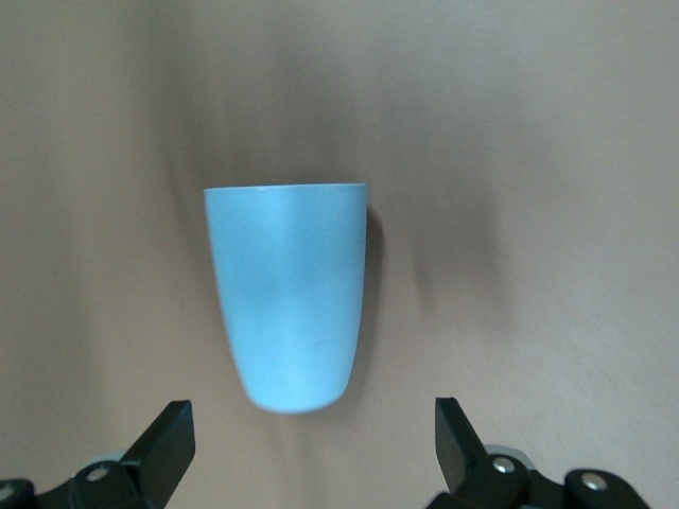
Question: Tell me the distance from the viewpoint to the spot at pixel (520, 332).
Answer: About 7.8 inches

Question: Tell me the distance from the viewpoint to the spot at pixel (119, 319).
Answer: About 11.2 inches

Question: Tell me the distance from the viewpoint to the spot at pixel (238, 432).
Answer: About 10.1 inches

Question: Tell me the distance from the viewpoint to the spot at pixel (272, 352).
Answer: About 6.6 inches

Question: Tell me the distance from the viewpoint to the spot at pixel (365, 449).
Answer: About 9.0 inches

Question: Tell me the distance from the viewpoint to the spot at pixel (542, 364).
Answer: About 7.7 inches

